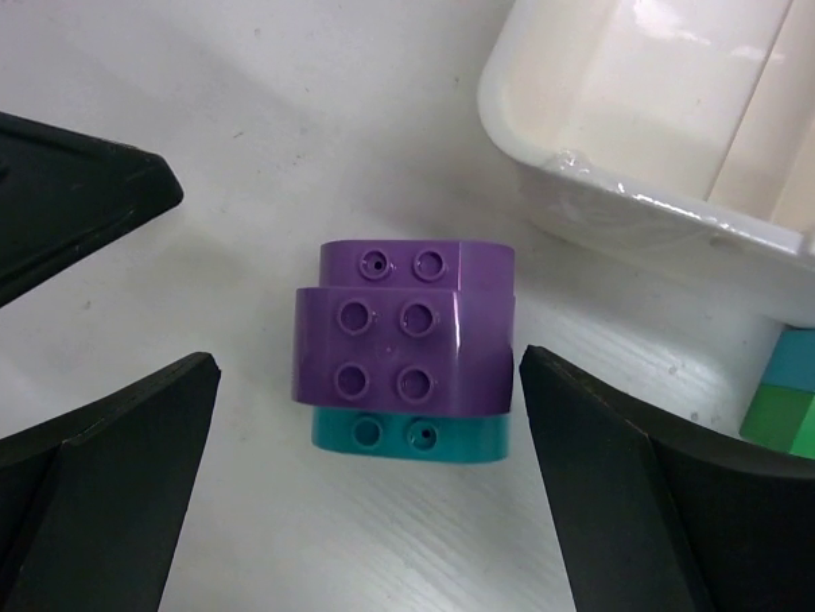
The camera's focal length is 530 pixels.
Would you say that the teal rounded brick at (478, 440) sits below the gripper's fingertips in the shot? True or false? True.
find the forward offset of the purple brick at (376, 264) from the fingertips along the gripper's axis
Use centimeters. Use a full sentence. Along where the gripper points, the separation between its tips and the purple brick at (376, 264) is 2.5cm.
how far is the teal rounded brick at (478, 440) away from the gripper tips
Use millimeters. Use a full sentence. The separation between the fingertips and the teal rounded brick at (478, 440) measures 38mm.
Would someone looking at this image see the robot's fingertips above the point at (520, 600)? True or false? True.
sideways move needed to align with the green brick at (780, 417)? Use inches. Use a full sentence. Centering the tool tip on the green brick at (780, 417) calls for a sideways translation of 4.8in to the right.
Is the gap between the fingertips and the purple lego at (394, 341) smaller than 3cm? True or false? True
